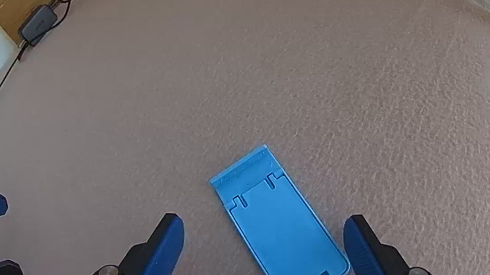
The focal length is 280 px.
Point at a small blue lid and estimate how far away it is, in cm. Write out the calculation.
Position in the image: (287, 238)
Edge pixels: (248, 247), (309, 206)
Apparent size = sqrt((309 - 248)^2 + (247 - 206)^2) = 73 px
Real size ≈ 3.6 cm
Distance = focal length * real size / apparent size = 280 * 3.6 / 73 = 13.8 cm
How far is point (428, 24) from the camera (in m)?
0.168
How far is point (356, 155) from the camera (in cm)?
14.0
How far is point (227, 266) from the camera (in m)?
0.130
